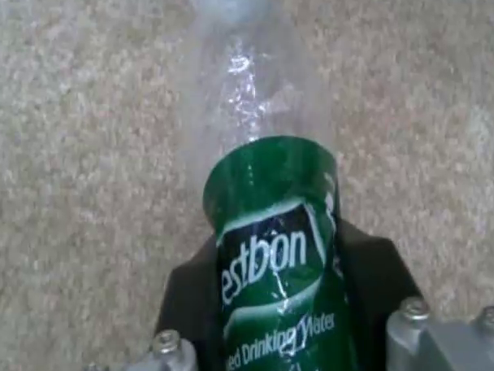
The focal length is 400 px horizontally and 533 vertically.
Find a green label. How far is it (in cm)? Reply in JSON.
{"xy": [270, 194], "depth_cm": 10.3}
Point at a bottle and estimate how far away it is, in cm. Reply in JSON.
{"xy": [256, 104], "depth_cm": 11.7}
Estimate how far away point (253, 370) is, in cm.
9.3
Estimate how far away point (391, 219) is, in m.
0.161
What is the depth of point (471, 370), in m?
0.067
